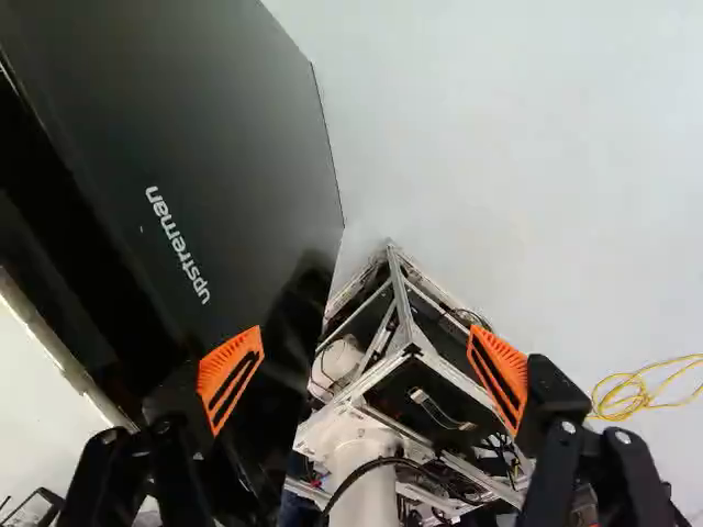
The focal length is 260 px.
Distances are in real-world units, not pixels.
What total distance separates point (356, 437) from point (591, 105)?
107.6 centimetres

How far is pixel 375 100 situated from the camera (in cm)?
74.1

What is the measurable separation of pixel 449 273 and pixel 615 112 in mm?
672

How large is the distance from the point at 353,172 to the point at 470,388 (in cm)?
67.2

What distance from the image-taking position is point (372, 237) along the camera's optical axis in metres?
0.93

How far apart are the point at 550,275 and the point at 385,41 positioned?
0.94 meters

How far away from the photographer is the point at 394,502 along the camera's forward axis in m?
0.46

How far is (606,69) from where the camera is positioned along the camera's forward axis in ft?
2.29

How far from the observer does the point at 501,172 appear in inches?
32.36

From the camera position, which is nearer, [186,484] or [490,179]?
[186,484]

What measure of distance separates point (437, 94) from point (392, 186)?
272 mm

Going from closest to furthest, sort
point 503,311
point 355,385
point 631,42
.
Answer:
point 355,385, point 631,42, point 503,311

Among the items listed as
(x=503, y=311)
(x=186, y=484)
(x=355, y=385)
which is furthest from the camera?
(x=503, y=311)

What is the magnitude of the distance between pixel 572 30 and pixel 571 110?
0.638 feet

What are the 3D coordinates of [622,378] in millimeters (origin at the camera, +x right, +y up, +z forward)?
(1220, -488, 1201)

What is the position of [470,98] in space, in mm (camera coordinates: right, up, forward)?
(307, 497, 736)

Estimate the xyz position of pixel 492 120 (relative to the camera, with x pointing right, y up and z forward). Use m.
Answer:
(0.380, 0.448, 0.759)

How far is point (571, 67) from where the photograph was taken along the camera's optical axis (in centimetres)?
69.9

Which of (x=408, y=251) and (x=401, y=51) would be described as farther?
(x=408, y=251)

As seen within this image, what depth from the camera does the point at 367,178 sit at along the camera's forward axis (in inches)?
32.89

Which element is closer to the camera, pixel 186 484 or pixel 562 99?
pixel 186 484

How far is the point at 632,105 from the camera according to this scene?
2.412 feet

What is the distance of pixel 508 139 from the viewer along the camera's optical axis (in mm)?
780
